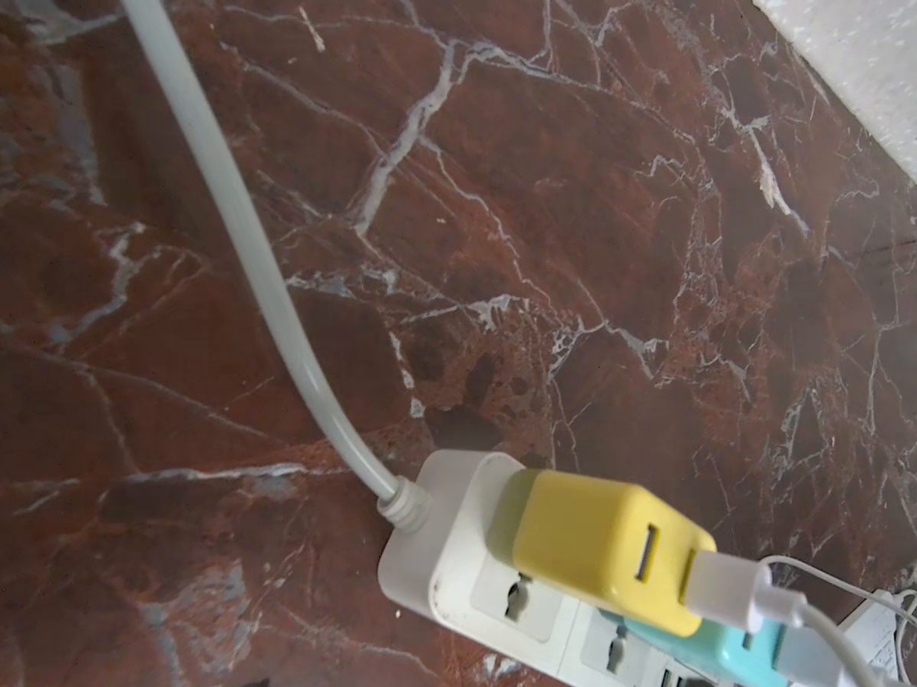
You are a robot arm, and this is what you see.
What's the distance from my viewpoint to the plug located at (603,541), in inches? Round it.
That's 5 in.
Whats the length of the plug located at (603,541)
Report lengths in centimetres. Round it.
About 4 cm, I think.
